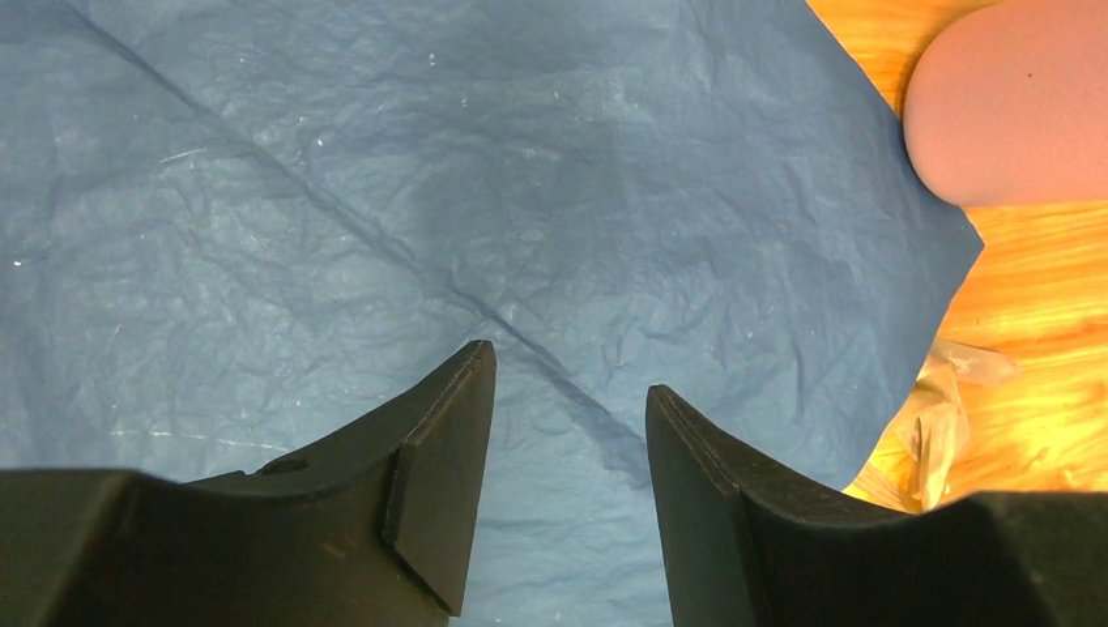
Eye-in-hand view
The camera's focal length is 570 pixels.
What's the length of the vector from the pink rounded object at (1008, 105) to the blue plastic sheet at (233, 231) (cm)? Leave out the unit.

40.5

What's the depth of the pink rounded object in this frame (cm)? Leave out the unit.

29.8

